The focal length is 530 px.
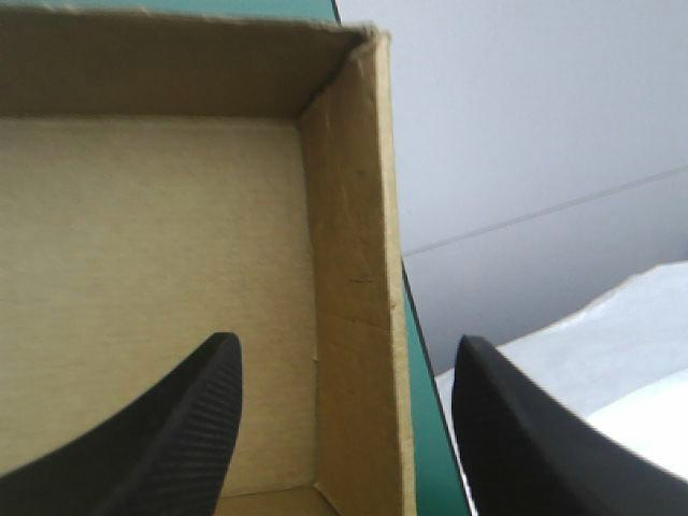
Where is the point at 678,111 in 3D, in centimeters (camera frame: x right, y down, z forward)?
(32.0, -11.6, 51.2)

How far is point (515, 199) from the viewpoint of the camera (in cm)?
47.0

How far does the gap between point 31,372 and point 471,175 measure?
0.359 meters

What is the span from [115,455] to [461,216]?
0.410m

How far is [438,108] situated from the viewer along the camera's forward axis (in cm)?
45.6

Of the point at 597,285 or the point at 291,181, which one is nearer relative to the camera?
the point at 291,181

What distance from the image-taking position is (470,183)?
46.1 cm

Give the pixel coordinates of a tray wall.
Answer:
(355,215)

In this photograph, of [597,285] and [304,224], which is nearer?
[304,224]

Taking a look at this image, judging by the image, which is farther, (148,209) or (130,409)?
(148,209)

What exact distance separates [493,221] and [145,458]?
1.395 feet

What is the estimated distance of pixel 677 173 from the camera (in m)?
0.508

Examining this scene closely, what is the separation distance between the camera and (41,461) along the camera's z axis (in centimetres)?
7.0

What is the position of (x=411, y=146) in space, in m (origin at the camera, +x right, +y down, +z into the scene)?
(0.058, -0.073, 0.449)

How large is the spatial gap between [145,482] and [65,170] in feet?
0.595

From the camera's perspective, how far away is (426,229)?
1.477 ft

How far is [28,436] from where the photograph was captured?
20.5cm

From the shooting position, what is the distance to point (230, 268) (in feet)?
0.747
